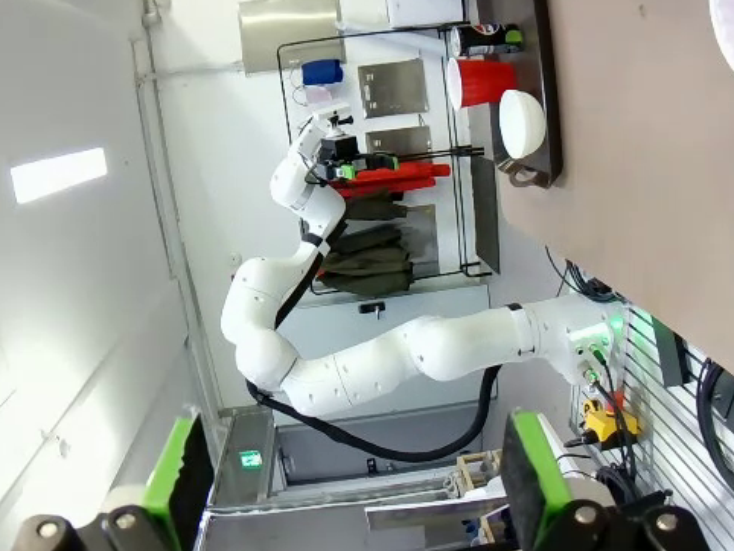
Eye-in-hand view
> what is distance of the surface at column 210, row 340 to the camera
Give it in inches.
About 164.2 in from the camera.
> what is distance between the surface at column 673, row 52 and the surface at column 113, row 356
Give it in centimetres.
Somewhere around 290.8 cm.
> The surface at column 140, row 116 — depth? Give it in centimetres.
Approximately 342.9 cm.
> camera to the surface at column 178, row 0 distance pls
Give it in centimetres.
Looks like 330.1 cm.
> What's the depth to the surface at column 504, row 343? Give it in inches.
39.6 in, roughly.
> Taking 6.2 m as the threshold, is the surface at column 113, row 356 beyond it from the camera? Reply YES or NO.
NO.
